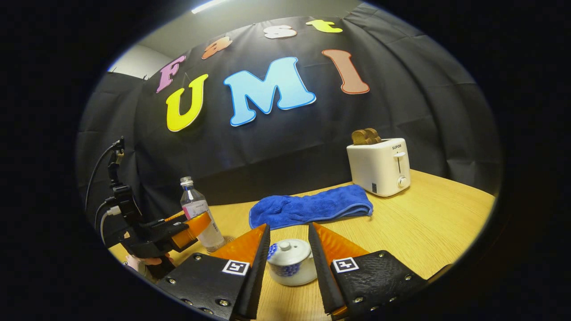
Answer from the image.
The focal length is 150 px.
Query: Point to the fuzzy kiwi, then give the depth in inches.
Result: This image doesn't seem to have a fuzzy kiwi in it.
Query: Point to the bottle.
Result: 196,209
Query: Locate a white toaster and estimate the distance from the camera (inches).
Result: 381,167, 12 inches
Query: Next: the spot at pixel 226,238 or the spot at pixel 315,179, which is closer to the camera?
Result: The spot at pixel 226,238.
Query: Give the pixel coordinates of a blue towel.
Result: 312,207
